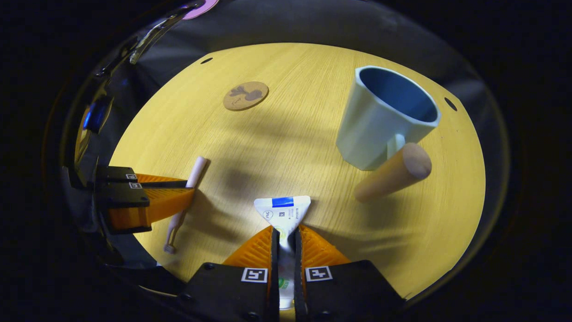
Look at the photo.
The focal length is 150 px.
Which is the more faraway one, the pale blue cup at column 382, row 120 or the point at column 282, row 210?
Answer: The point at column 282, row 210.
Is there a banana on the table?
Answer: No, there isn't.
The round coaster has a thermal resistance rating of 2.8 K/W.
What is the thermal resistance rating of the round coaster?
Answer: The round coaster's thermal resistance rating is 2.8 K/W.
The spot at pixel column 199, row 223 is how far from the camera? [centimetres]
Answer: 14.6 cm.
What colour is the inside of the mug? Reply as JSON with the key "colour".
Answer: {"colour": "blue"}
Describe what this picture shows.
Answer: A fisheye view of a wooden table with a mug, a round coaster, wooden rod-like objects and a white tool held near black and orange gripper fingers.
